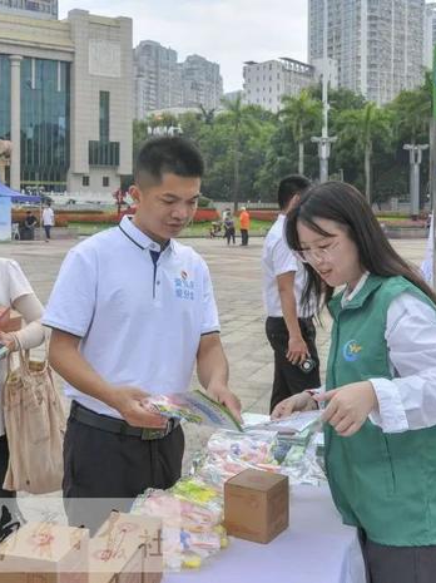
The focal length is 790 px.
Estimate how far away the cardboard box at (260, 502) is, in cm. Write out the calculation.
Opposite edges: (257, 469), (257, 543)
Real size ≈ 17.8 cm
Size in the image = 543 − 469 = 74 px
Depth = focal length × real size ÷ size in the image = 790 × 17.8 ÷ 74 = 190.0 cm
